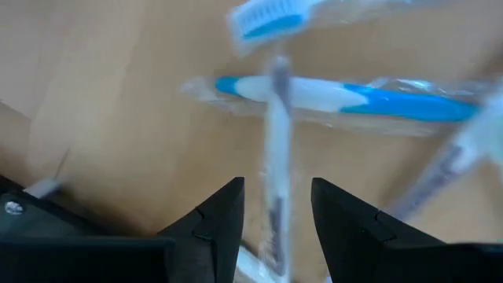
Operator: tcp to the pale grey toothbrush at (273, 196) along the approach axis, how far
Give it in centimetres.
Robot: About 1.9 cm, forward only.
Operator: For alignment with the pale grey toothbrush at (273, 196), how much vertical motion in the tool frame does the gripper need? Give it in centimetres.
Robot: 1.6 cm down relative to the gripper axis.
